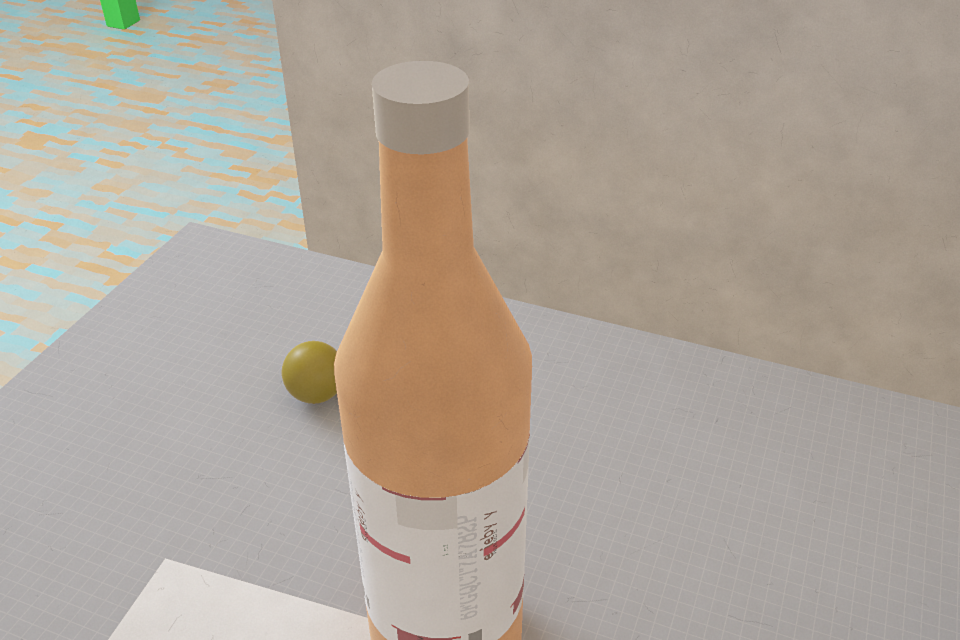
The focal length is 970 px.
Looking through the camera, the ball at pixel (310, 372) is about 59 cm away.
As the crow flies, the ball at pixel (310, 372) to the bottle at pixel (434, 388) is 27 cm.
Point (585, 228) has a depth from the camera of 86 cm.
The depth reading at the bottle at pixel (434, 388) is 34 cm.
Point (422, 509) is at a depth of 37 cm.
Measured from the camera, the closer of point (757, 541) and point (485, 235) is point (757, 541).
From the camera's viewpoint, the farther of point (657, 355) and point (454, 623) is point (657, 355).
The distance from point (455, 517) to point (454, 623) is 7 cm.
